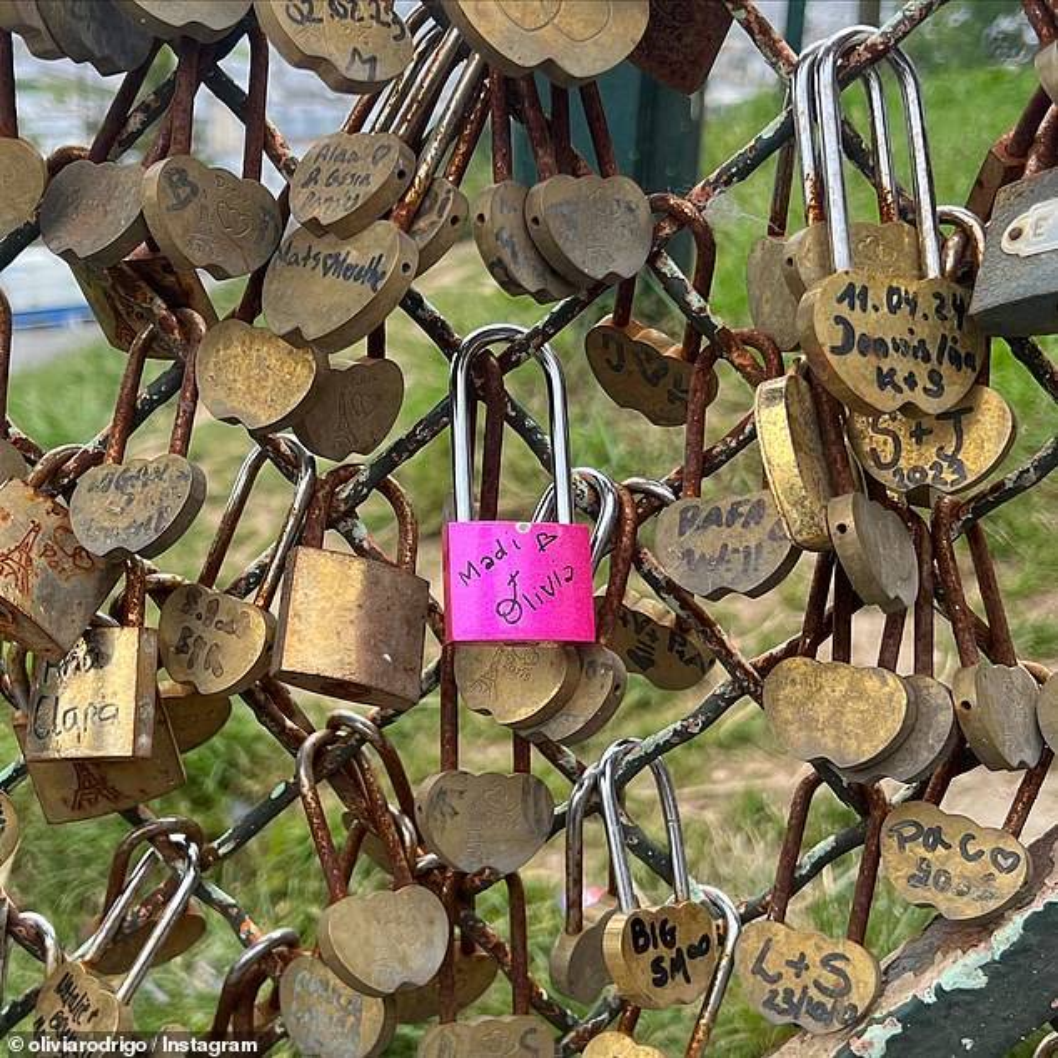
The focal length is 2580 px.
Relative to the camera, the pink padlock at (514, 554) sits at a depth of 62.7 cm.
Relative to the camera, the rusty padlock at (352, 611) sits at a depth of 64.5 cm.
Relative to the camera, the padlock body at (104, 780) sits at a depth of 69.6 cm.
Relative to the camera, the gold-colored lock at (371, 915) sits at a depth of 66.9 cm.
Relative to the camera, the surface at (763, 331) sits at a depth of 66.4 cm.
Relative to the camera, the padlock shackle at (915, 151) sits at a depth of 63.4 cm.
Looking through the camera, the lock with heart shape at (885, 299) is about 58.8 cm away.
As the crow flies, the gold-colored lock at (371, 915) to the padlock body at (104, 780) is 8.5 cm.
